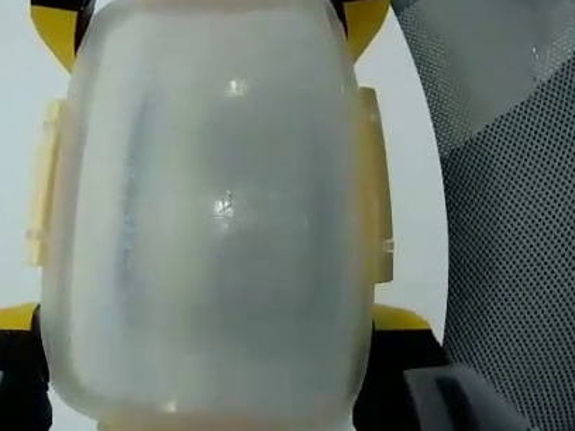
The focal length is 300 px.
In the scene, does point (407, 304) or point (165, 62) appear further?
point (407, 304)

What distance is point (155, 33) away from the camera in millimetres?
102

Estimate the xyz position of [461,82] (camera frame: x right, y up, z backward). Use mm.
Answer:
(139, 90, -182)

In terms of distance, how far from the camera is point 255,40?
110mm

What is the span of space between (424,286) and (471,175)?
87mm

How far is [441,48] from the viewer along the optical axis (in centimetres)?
18.9

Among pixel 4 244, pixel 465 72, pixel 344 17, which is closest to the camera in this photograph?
pixel 344 17

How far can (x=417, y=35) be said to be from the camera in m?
0.204

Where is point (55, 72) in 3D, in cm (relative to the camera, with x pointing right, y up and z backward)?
(-16.6, 10.2, -15.0)

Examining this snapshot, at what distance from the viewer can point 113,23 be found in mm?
95

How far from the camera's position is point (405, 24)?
8.31 inches

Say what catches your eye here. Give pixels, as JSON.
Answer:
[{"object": "clear container", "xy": [210, 224]}]

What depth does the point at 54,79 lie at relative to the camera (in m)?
0.149

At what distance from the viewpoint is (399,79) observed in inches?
7.14

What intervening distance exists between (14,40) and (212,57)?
0.753 feet

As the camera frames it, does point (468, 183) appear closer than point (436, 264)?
No

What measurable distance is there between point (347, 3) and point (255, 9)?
0.041m

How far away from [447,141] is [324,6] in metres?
0.148
